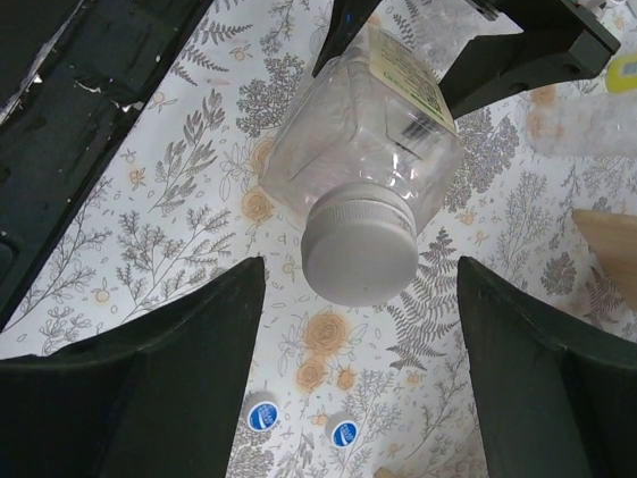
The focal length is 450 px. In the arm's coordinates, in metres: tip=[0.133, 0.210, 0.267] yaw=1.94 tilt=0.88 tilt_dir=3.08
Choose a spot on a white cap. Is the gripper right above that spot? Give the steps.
White cap: pixel (361, 245)
Spot straight below the gripper: (359, 267)
Error right in the picture ≈ -0.001 m
Error up in the picture ≈ 0.008 m
Picture right, in the arm's axes = (cos(yaw), sin(yaw)) = (cos(1.94), sin(1.94)) = (-0.361, 0.933)
Picture up, in the arm's axes = (-sin(yaw), cos(yaw)) = (-0.933, -0.361)
Move = error right × picture right + error up × picture up = -0.001 × (-0.361, 0.933) + 0.008 × (-0.933, -0.361) = (-0.007, -0.004) m
Target = tip + move = (0.133, 0.210) + (-0.007, -0.004) = (0.126, 0.206) m
Length of the move = √((-0.007)² + (-0.004)²) = 0.008 m
Lined up (within 0.02 m)? 0.008 < 0.02, so yes
